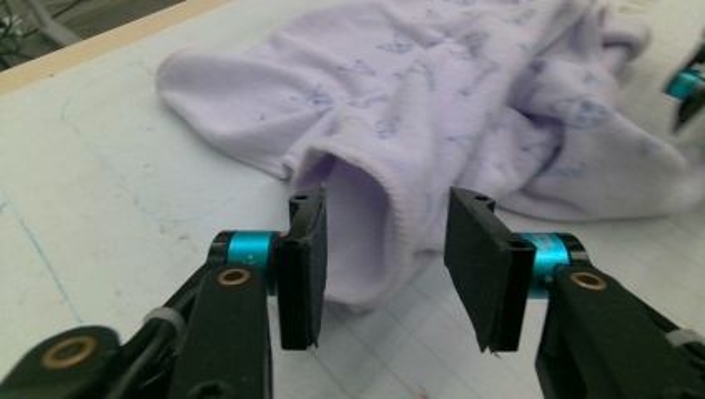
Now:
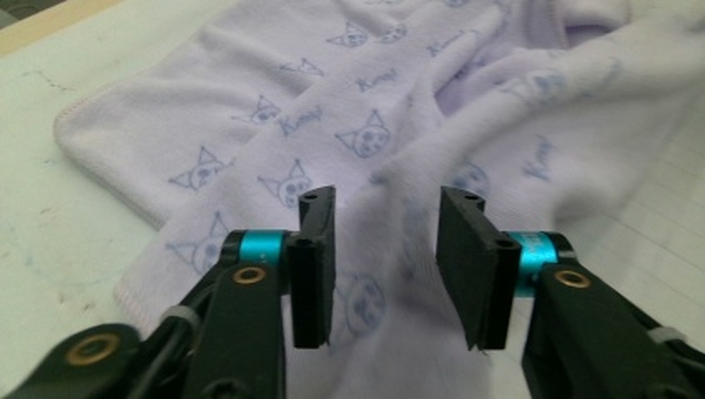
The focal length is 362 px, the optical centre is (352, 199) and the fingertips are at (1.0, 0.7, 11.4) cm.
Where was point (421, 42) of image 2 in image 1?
[462, 52]
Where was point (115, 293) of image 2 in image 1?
[205, 229]
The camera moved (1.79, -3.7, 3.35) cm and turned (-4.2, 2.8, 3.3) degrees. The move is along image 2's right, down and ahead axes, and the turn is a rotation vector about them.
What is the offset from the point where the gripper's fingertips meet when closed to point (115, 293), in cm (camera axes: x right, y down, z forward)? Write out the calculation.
Same point in image 1: (205, 229)
Lens distortion: small
Corrected for the turn = (205, 229) rotated by (4.2, -2.8, -3.3) degrees = (186, 212)
Shift in y = 212 − 293 = -81 px
Pixels from centre = 212 − 199 = 13 px
Depth = (focal length × move down − pixels from centre × move ahead) / shift = (362 × (-3.7) − 13 × 3.35) / (-81) = (-1339.4 − 43.55) / (-81) = -1382.95 / (-81) = 17.1 cm
Right of the camera ≈ -11.4 cm
Down from the camera ≈ 4.5 cm
From the fingertips = (right, down, depth) − fingertips = (-11.4, 4.5, 17.1) − (1.0, 0.7, 11.4) = (-12.4, 3.8, 5.7) cm
Between the fingers? no
